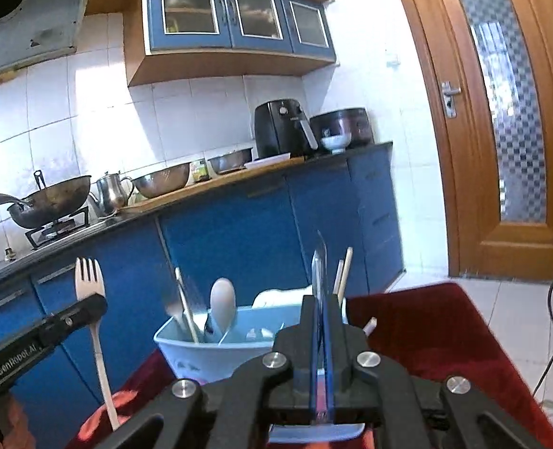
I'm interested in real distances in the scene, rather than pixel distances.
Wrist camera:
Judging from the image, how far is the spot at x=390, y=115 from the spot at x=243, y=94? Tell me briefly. Just about 0.82 m.
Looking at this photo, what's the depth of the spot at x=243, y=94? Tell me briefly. Somewhere near 1.50 m.
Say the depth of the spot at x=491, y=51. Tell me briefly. The camera is 0.90 m from the spot at x=491, y=51.
